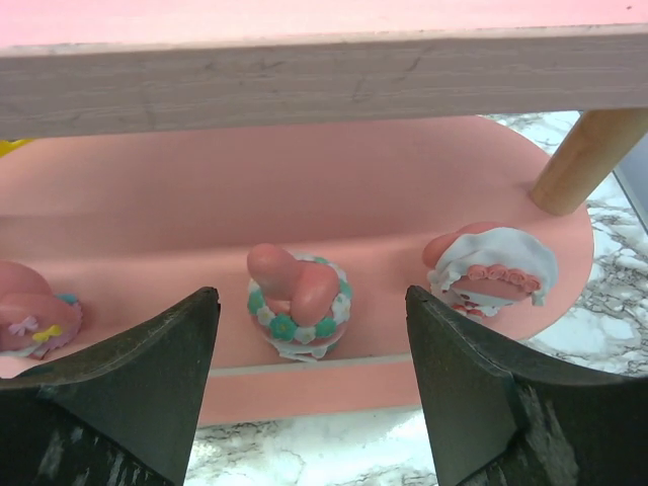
Input: How far left or right should I steer the arm to line up with the pink strawberry-capped toy at pixel (38,319)? I need it in centimeters. Round it.
Output: left by 11
Input: How far is the pink strawberry-capped toy at pixel (38,319) from me, looking through this camera? I need it in centimeters. Round it.
Output: 16
